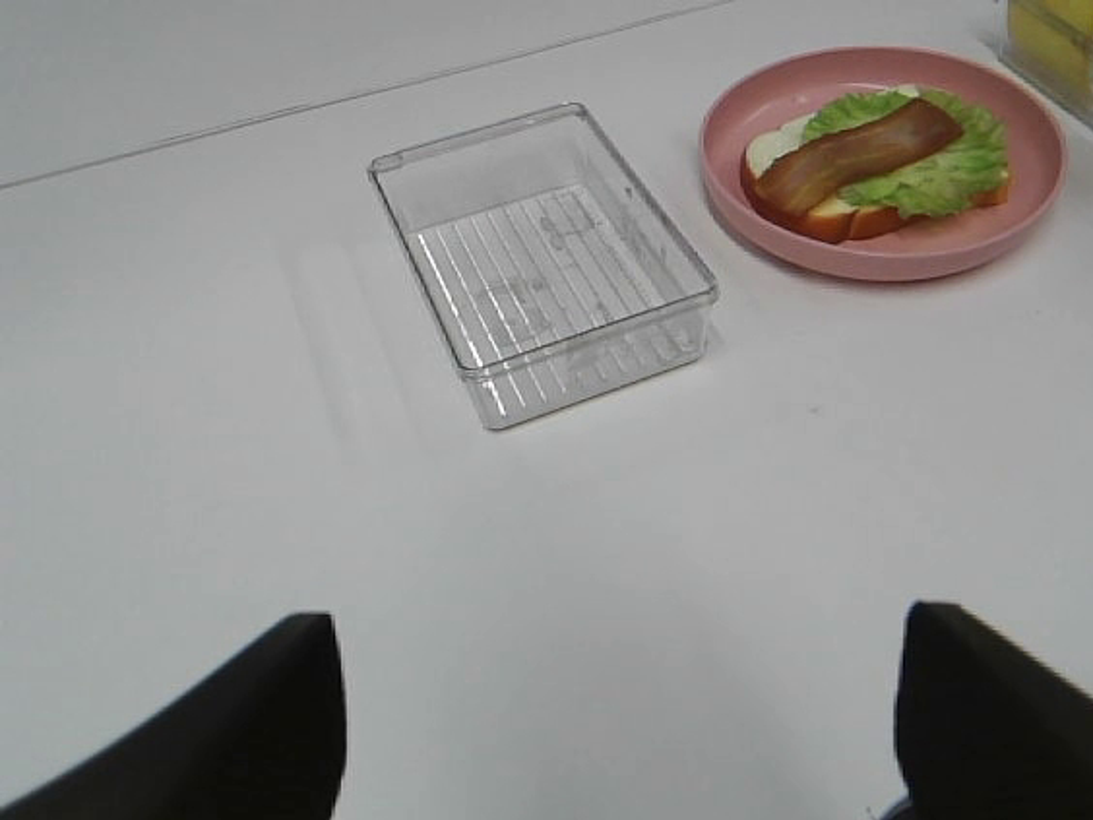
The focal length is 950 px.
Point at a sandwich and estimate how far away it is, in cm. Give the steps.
Pixel: (884, 159)
Endpoints: (747, 196), (1003, 127)
Size in pixels = √((1003 − 747)² + (196 − 127)²) = 265 px
Real size ≈ 15.4 cm
Distance from the camera = focal length × real size / size in pixels = 950 × 15.4 / 265 = 55.2 cm
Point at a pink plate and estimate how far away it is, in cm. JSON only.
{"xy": [789, 88], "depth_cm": 62.9}
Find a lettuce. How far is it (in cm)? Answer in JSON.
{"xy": [940, 185], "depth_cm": 53.9}
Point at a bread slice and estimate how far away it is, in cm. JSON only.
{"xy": [834, 221], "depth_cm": 53.3}
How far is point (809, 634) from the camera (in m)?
0.390
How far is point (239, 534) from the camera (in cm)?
43.9
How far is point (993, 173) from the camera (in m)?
0.541
